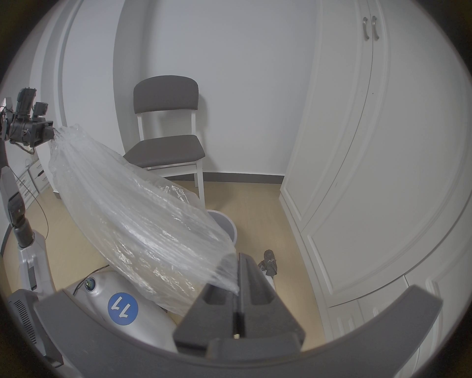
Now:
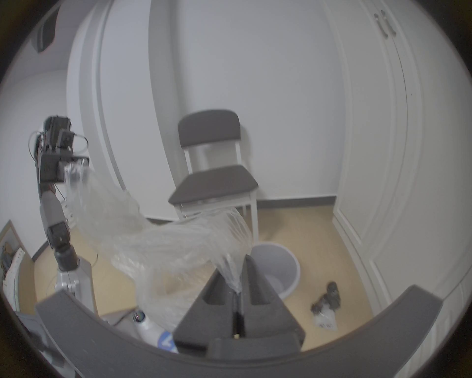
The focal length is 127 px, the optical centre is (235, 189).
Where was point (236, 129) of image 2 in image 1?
[195, 98]
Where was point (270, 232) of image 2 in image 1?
[219, 203]
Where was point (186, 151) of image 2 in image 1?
[139, 117]
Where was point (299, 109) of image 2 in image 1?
[261, 89]
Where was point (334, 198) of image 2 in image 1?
[282, 177]
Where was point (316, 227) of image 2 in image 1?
[263, 202]
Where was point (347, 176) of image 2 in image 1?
[295, 158]
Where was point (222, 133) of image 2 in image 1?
[179, 101]
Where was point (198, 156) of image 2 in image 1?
[152, 123]
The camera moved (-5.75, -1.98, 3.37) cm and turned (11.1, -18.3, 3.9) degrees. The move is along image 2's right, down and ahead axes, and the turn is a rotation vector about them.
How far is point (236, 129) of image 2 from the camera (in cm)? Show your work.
In image 1: (195, 98)
Lens distortion: too large to triangulate
Estimated depth ≈ 73.7 cm
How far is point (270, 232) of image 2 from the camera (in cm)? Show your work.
In image 1: (219, 203)
Lens distortion: small
Corrected for the turn = (219, 203) rotated by (-11.1, 18.3, -3.9) degrees = (262, 229)
Parallax in x = 262 - 270 = -8 px, too small to triangulate
Estimated depth ≈ 83.0 cm
